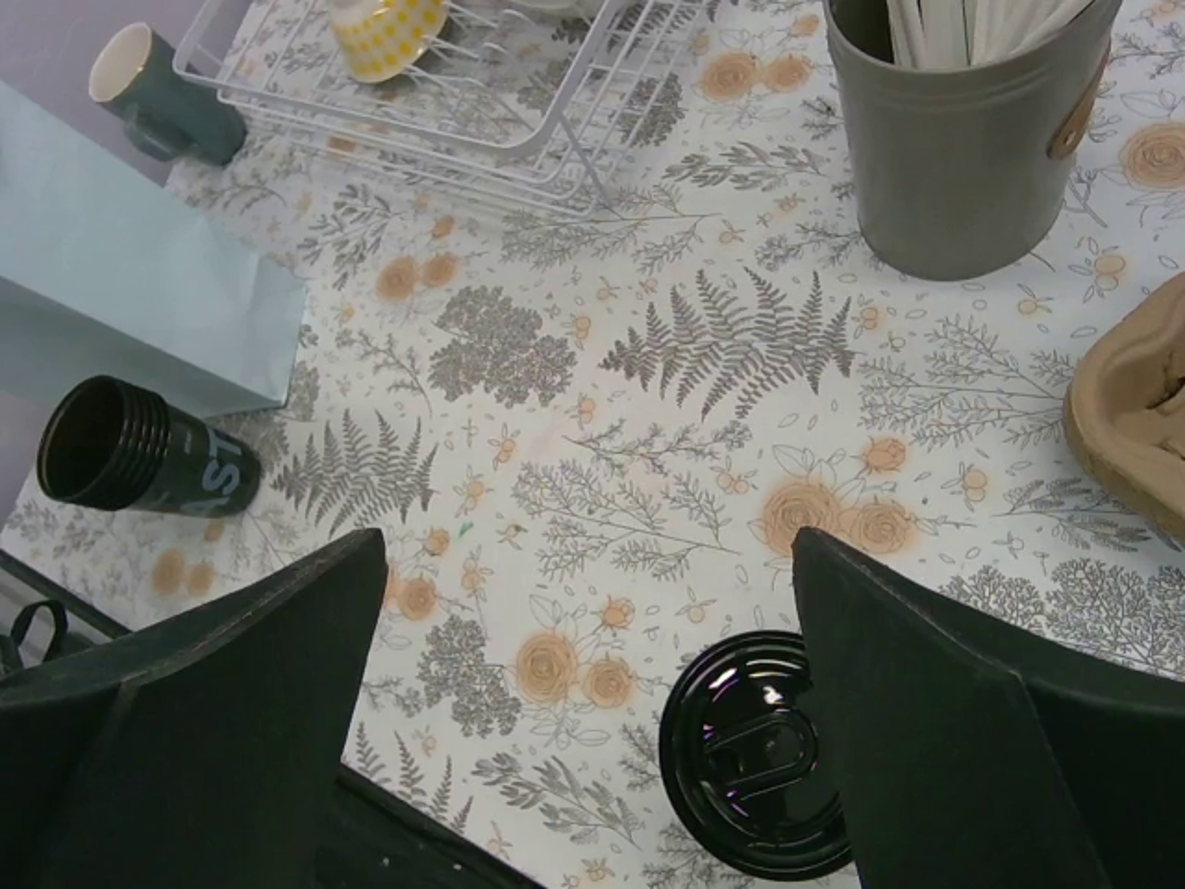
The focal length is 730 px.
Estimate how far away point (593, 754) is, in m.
0.406
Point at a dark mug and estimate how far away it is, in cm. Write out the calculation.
Pixel: (158, 89)
Edges: (131, 139), (188, 81)
Size in pixels = sqrt((188 - 131)**2 + (139 - 81)**2) = 81 px
True size ~ 7.6 cm
Depth = focal length * true size / size in pixels = 730 * 7.6 / 81 = 68.5 cm
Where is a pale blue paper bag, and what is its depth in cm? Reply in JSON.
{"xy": [130, 297], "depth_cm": 47.6}
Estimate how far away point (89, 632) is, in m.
0.606
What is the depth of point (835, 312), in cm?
42.0
